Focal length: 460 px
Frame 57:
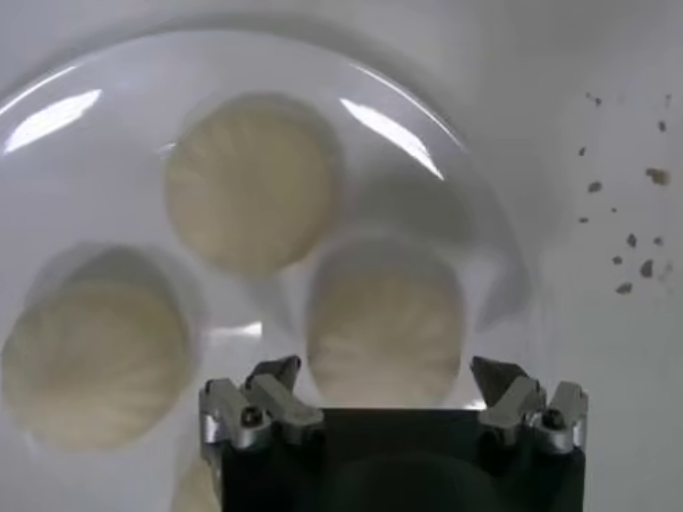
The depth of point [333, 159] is 239mm.
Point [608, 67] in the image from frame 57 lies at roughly 255mm from the camera.
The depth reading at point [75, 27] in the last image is 239mm.
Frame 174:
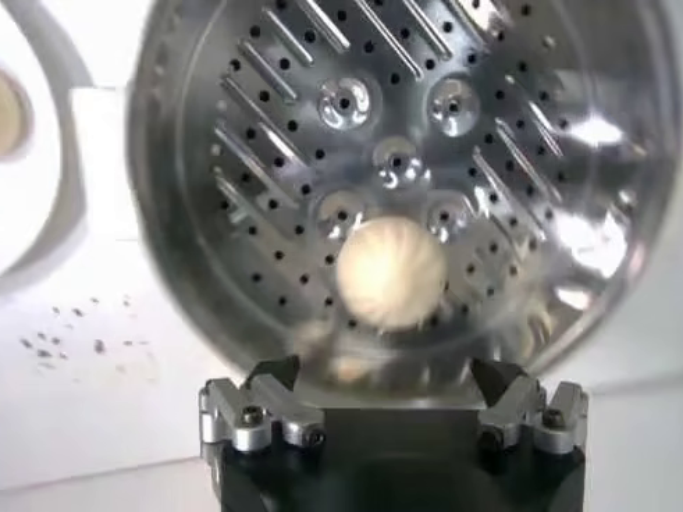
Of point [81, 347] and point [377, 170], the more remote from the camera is point [81, 347].
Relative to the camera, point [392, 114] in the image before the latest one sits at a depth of 233mm.
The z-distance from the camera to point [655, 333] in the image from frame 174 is 574mm.
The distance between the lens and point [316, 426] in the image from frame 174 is 148mm.
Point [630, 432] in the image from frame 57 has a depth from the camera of 269mm.
